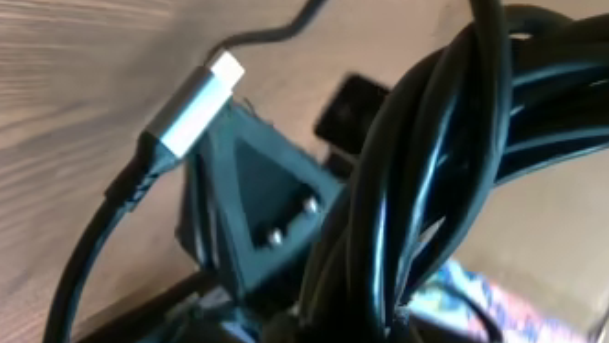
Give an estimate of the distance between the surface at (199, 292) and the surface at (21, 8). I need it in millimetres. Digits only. 339
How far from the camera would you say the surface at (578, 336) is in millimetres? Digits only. 945
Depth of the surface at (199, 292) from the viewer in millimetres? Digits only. 545
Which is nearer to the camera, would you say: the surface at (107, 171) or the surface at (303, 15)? surface at (107, 171)
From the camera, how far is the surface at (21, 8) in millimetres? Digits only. 256
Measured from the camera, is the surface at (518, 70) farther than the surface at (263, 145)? no
